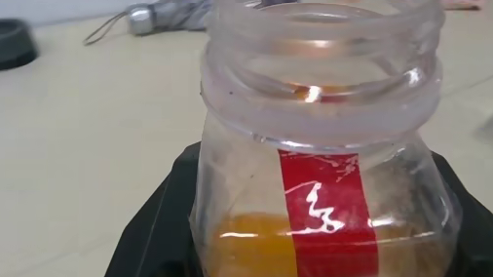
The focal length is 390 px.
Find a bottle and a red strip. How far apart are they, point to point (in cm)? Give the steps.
Bottle: at (317, 228), depth ~ 5.9 cm
Red strip: at (334, 238), depth ~ 5.8 cm
Gap across the image ~ 0.3 cm
Depth gap = 5.9 - 5.8 = 0.1 cm
Total distance = sqrt(gap across the image**2 + depth gap**2) = sqrt(0.3**2 + 0.1**2) = 0.3 cm
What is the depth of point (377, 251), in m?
0.06
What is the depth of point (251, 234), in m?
0.06
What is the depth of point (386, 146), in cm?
6.6
